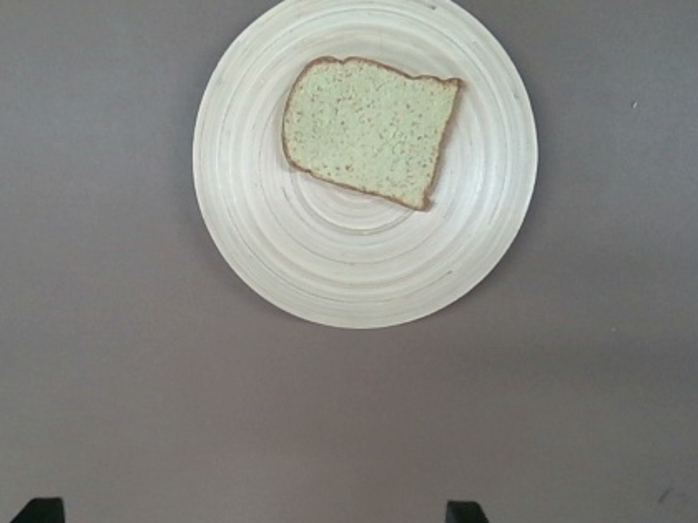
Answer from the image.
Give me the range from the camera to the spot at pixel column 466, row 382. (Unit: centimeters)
Approximately 63.6cm.
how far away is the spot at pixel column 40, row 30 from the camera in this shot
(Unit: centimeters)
It's about 60.1cm away.
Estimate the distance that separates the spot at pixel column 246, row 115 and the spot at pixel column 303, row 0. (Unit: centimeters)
I get 10.8cm.
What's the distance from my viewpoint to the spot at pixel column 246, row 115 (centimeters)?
It's 58.3cm away.
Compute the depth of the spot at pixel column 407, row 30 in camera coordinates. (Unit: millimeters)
Looks like 564mm.
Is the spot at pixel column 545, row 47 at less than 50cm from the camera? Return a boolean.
false
